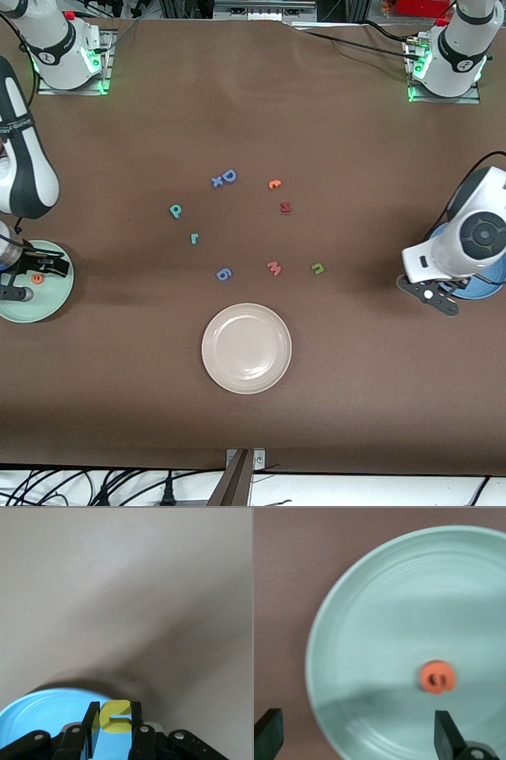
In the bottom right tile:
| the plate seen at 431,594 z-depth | 19.2 cm. |
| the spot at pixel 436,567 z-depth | 18.5 cm. |
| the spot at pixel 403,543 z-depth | 16.7 cm. |
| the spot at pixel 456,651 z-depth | 20.1 cm. |
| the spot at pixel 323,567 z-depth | 19.3 cm. |
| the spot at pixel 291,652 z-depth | 20.7 cm. |
